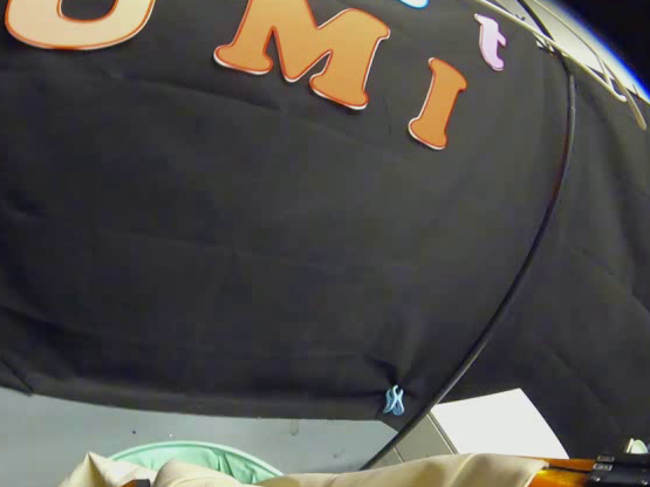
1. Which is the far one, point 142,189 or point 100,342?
point 100,342
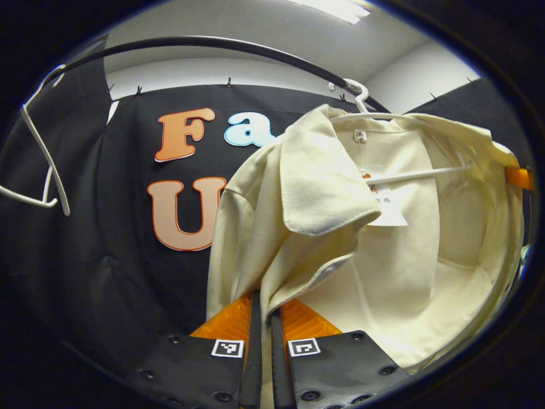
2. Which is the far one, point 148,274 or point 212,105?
point 212,105
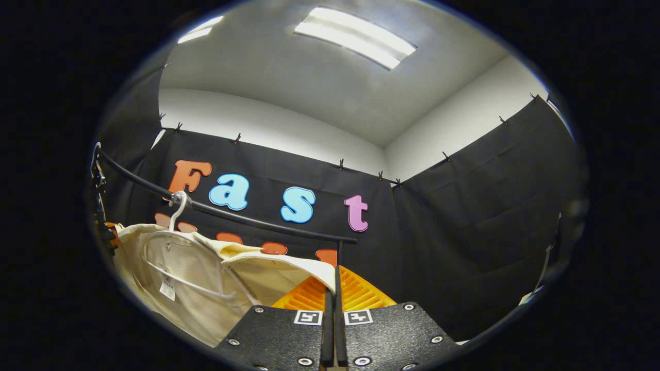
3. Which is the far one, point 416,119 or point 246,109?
point 416,119
